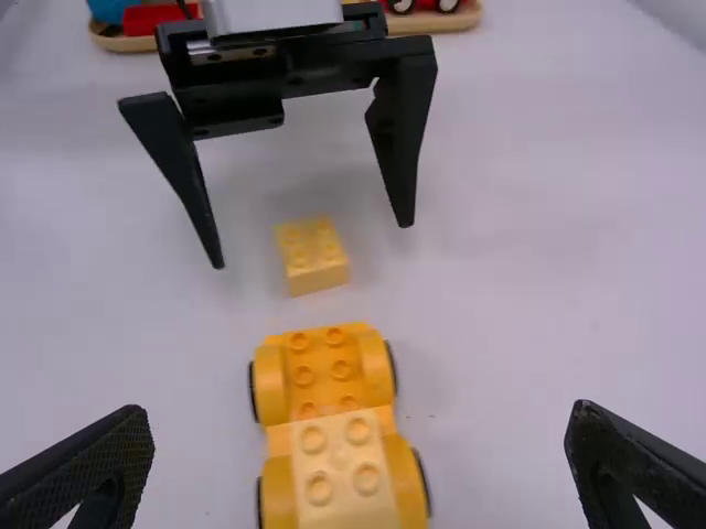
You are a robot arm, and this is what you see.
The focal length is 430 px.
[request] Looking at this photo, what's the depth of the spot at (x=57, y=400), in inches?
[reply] 8 inches
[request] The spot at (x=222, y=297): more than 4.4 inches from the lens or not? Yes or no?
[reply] yes
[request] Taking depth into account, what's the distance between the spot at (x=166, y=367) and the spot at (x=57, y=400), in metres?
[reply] 0.05 metres
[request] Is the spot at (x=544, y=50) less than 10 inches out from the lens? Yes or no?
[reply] no
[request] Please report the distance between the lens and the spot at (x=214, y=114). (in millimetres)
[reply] 213 millimetres
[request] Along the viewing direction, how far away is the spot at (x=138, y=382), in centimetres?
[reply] 20 centimetres
